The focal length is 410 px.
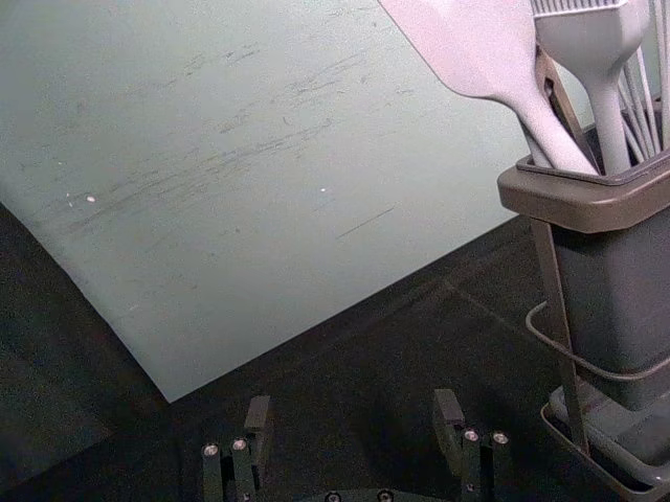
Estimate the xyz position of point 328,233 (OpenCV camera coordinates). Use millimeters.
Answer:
(-15, -19, 731)

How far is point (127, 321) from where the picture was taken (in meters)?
0.655

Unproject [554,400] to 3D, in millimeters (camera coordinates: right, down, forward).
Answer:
(163, 117, 307)

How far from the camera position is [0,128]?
0.533 meters

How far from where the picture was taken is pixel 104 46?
54.5 cm

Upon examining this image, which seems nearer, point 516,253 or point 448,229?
point 516,253

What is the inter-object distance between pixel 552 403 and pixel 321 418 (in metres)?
0.184

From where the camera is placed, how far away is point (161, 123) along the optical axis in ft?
1.949

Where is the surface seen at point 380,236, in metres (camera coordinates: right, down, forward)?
(0.081, -0.015, 0.768)

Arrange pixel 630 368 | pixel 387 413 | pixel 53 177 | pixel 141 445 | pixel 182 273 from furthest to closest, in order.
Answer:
1. pixel 182 273
2. pixel 53 177
3. pixel 141 445
4. pixel 387 413
5. pixel 630 368

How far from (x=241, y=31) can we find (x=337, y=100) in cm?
17.6

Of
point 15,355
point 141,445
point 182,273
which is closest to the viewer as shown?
point 141,445

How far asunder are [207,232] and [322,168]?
0.216 m

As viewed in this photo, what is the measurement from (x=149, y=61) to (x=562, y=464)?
0.648 metres

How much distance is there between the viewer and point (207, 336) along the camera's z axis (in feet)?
2.322

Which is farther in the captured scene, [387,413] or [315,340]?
[315,340]

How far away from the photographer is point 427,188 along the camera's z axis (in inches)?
30.44

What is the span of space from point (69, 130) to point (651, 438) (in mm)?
703

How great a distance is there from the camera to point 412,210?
77.6 cm

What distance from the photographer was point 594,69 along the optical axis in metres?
0.168

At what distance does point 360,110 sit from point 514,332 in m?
0.454

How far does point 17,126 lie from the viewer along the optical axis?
538 mm

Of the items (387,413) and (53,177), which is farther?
(53,177)
